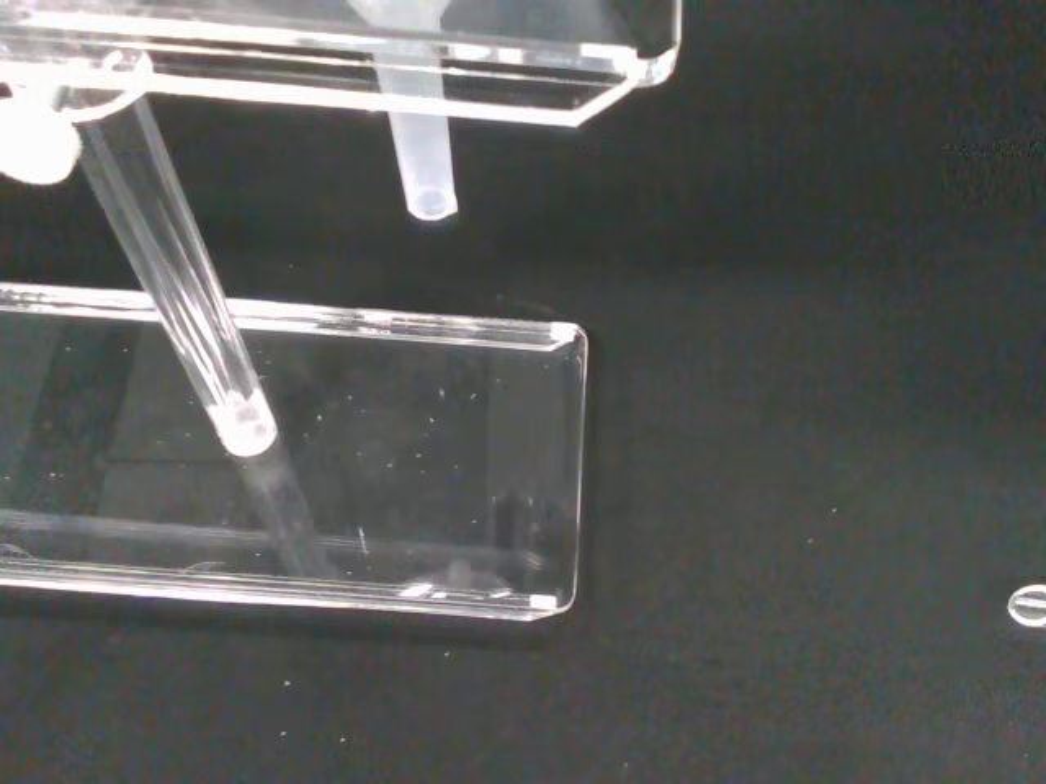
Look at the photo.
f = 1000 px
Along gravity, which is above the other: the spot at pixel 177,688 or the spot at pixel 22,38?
The spot at pixel 22,38
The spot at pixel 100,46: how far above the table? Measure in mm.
Roughly 181 millimetres
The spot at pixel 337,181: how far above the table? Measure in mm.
Roughly 0 millimetres
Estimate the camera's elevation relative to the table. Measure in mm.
Roughly 269 millimetres
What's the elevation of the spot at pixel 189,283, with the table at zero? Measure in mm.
Roughly 85 millimetres
